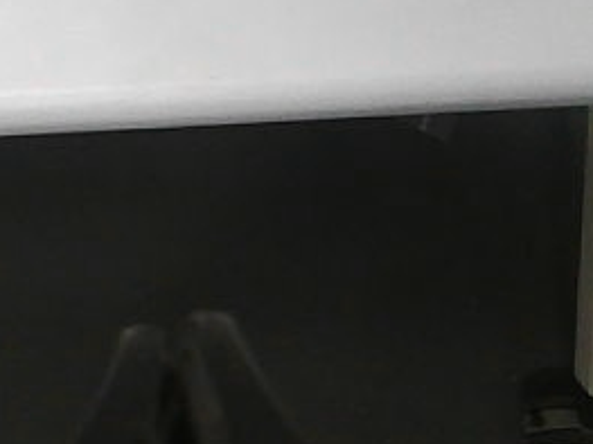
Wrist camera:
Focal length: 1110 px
* **depth reading for the point at [530, 296]:** 1167 millimetres
* **depth order the point at [361, 363] vs the point at [138, 386] - farther:** the point at [361, 363]
* **the point at [195, 249] camera range:** 1143 millimetres
* **range to the point at [294, 391]:** 1105 millimetres
* **the point at [219, 258] z-depth:** 1143 millimetres
